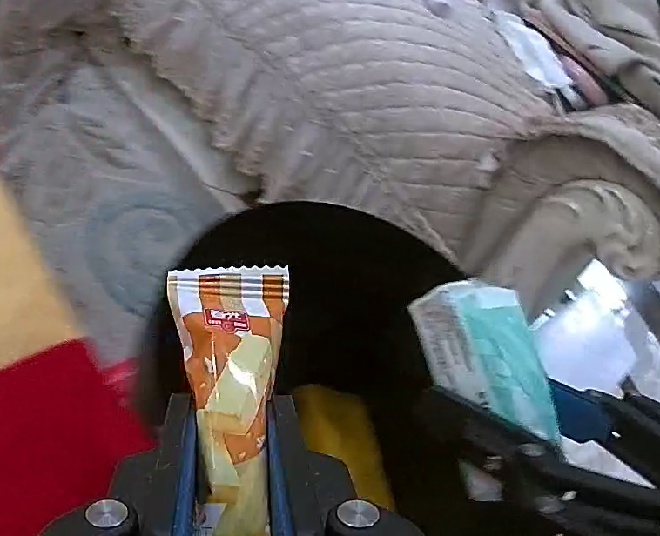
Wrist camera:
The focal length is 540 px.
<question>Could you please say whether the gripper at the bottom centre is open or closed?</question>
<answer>Closed around a packet.</answer>
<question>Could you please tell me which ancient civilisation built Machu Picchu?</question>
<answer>Machu Picchu was built by the Inca.</answer>
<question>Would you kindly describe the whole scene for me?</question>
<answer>A gripper at the bottom holds a small orange and white snack packet over a round black container with something yellow inside. Another black gripper on the right holds a teal and white packet. Behind them is ornate, pale quilted furniture, with red and yellow surfaces at the left.</answer>
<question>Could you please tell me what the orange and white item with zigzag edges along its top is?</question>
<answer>It is a wrapped snack or sweet in a small packet.</answer>
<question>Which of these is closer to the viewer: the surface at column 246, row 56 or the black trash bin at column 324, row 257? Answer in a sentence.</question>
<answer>Comparing how far the surface at column 246, row 56 and the black trash bin at column 324, row 257 are from the camera, the nearer is the black trash bin at column 324, row 257.</answer>
